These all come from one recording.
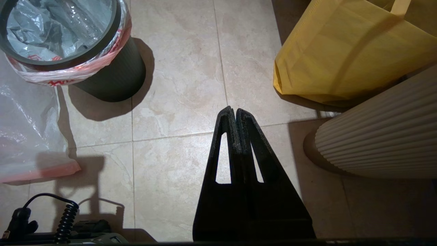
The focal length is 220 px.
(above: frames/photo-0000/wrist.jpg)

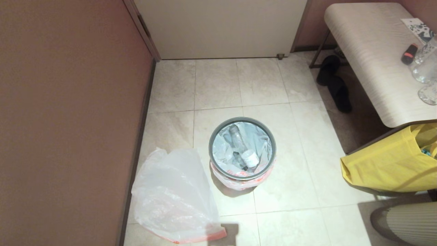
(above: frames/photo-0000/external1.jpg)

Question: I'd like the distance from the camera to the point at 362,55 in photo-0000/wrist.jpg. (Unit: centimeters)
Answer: 43.5 centimeters

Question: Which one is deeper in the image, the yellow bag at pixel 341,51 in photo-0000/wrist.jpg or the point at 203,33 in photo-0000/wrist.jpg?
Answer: the point at 203,33 in photo-0000/wrist.jpg

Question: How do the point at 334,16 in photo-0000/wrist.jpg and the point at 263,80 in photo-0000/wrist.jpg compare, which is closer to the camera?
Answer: the point at 334,16 in photo-0000/wrist.jpg

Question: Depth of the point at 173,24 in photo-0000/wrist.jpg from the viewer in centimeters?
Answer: 77.1 centimeters

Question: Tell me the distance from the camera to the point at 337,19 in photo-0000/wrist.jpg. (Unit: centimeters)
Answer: 40.6 centimeters

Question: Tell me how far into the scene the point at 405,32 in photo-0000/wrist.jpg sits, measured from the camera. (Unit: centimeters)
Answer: 37.5 centimeters

